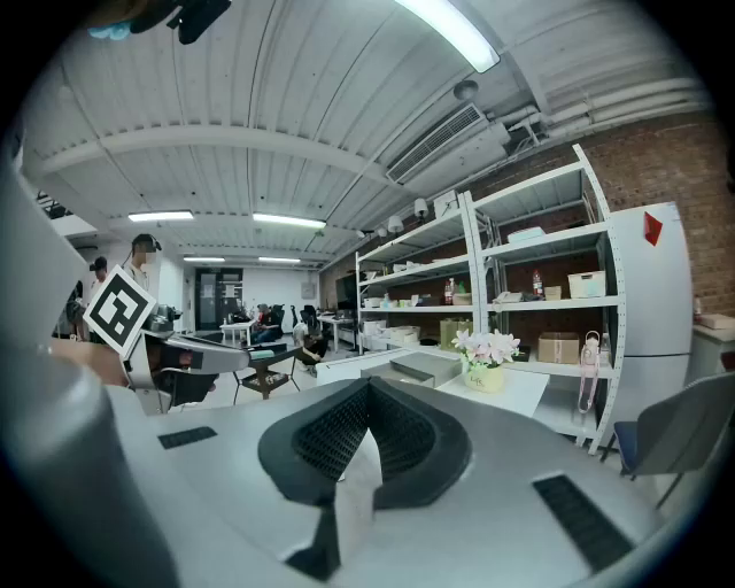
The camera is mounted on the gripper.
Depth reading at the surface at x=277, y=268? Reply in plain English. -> I'd estimate 5.87 metres.
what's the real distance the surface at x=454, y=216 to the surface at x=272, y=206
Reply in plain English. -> ~2.97 metres
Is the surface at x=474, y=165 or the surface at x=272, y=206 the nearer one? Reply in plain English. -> That's the surface at x=474, y=165.
